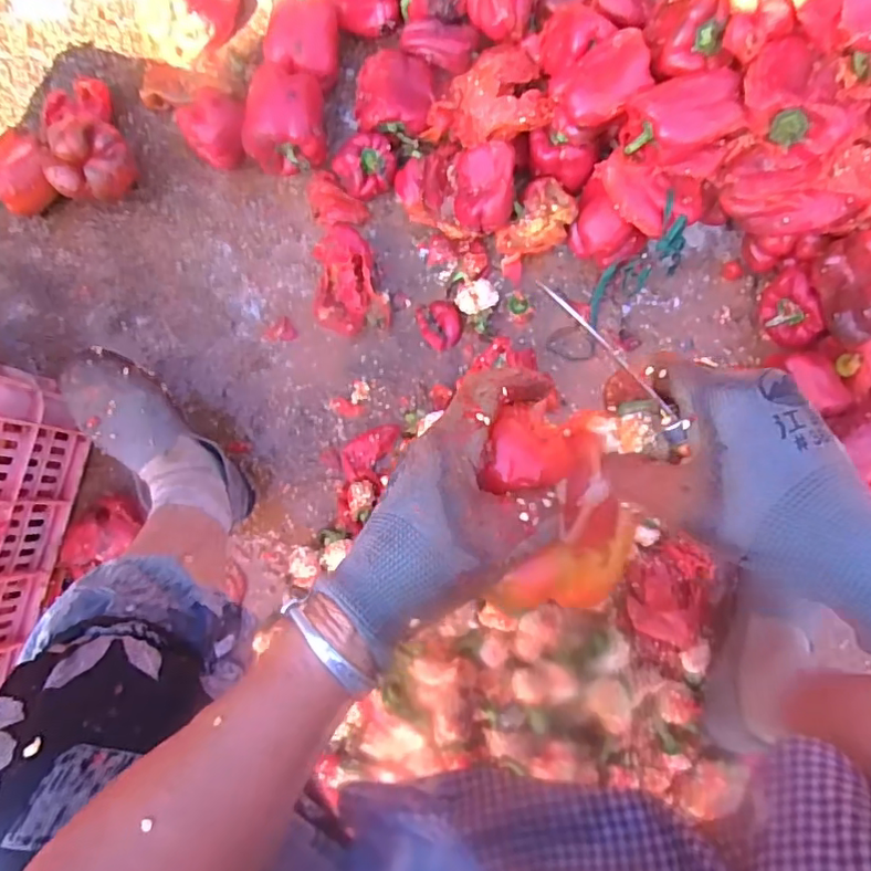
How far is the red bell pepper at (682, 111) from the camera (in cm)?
61.9
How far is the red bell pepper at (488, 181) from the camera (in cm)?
69.6
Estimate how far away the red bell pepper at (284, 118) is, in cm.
72.5
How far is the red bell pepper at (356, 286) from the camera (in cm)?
72.8
